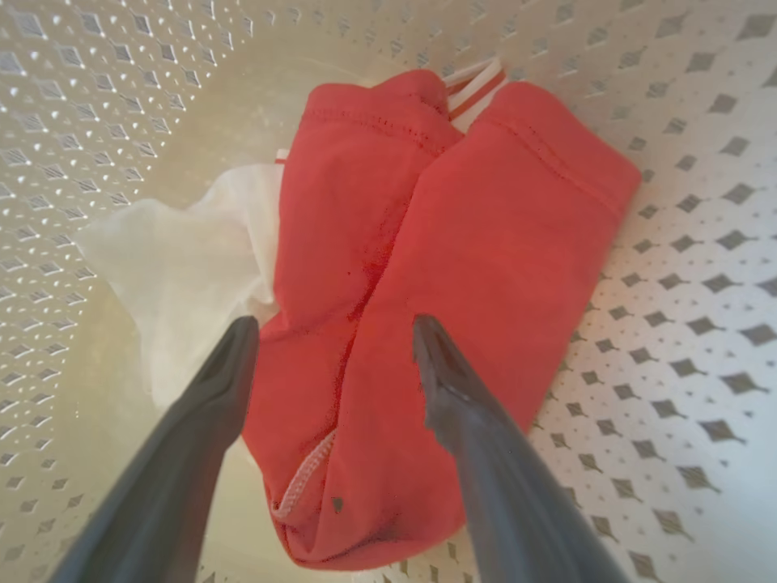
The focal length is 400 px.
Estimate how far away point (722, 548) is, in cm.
8.1
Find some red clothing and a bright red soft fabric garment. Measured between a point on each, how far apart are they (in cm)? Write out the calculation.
Red clothing: at (517, 189), depth ≈ 12.1 cm
Bright red soft fabric garment: at (373, 134), depth ≈ 13.1 cm
Gap in the image plane ≈ 4.8 cm
Depth gap = 13.1 - 12.1 = 1.0 cm
Straight-line distance = √(gap in the image plane² + depth gap²) = √(4.8² + 1.0²) = 4.9 cm
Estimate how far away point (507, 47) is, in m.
0.119
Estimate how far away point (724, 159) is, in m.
0.096
